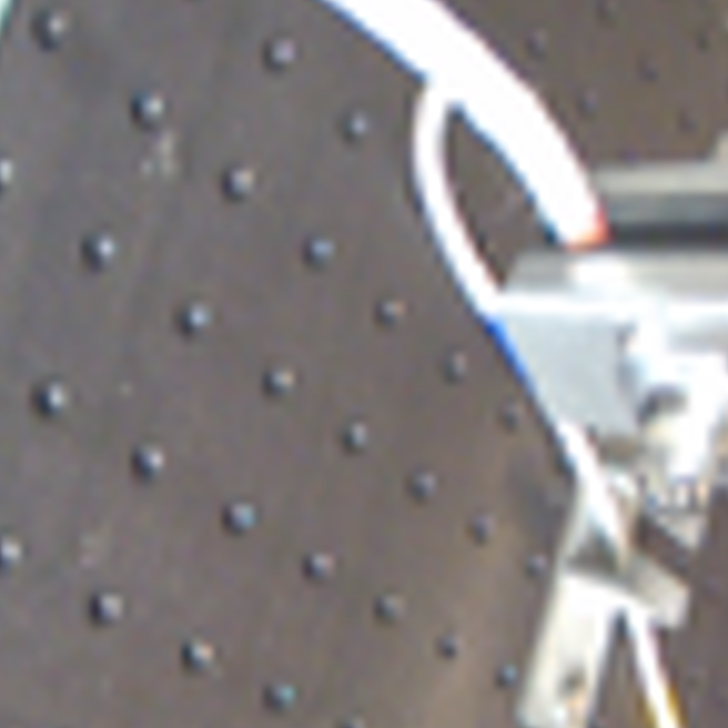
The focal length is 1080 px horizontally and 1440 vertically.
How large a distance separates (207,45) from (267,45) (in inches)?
0.61

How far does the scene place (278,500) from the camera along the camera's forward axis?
23.9cm

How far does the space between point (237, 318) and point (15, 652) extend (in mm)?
71

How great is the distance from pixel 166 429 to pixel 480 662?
4.34 inches

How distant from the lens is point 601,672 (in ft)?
1.063

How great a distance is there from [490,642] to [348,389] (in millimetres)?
75

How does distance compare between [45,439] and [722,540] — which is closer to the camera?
[45,439]

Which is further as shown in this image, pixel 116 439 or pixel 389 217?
pixel 389 217

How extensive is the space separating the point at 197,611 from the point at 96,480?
3.4 centimetres

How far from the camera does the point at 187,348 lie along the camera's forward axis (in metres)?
0.222

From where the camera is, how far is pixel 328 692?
25.3 cm

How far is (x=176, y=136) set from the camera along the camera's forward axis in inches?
8.54

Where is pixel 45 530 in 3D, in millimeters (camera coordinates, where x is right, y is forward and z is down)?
(-62, 203, 25)

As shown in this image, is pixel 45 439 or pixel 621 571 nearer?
pixel 45 439

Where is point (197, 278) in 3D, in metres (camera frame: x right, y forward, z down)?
(-0.035, 0.222, -0.013)

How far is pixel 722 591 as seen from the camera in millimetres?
366

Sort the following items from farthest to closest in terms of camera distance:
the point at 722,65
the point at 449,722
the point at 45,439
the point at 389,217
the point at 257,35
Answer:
the point at 722,65, the point at 449,722, the point at 389,217, the point at 257,35, the point at 45,439

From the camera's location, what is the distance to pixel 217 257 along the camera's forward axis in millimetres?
225

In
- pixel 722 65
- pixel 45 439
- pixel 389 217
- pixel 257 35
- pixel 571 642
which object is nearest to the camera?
pixel 45 439

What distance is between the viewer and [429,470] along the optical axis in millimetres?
269

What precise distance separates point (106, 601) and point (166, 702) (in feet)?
0.079

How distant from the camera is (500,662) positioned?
29.2 centimetres

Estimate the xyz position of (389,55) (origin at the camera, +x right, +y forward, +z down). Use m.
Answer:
(0.006, 0.254, -0.055)
